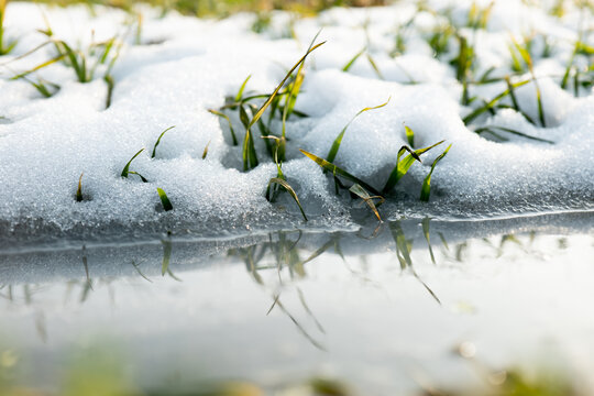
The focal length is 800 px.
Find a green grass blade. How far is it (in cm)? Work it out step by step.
Pixel: (296, 87)
Edge pixels: (283, 135), (319, 30)
Span in pixels = √((319 - 283)² + (135 - 30)²) = 111 px
Actual span ≈ 8.0 cm
Depth = focal length × actual span / span in pixels = 800 × 8.0 / 111 = 57.7 cm
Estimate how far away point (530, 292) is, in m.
0.396
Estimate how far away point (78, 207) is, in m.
0.472
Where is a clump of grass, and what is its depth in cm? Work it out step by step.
Pixel: (260, 112)
Edge pixels: (243, 168), (322, 42)
Span in pixels = √((322 - 243)² + (168 - 42)²) = 149 px
Actual span ≈ 9.9 cm
Depth = focal length × actual span / span in pixels = 800 × 9.9 / 149 = 53.2 cm
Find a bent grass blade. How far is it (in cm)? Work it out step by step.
Pixel: (282, 84)
Edge pixels: (249, 127), (321, 42)
Span in pixels = √((321 - 249)² + (127 - 42)²) = 111 px
Actual span ≈ 7.1 cm
Depth = focal length × actual span / span in pixels = 800 × 7.1 / 111 = 51.2 cm
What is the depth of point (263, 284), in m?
0.410
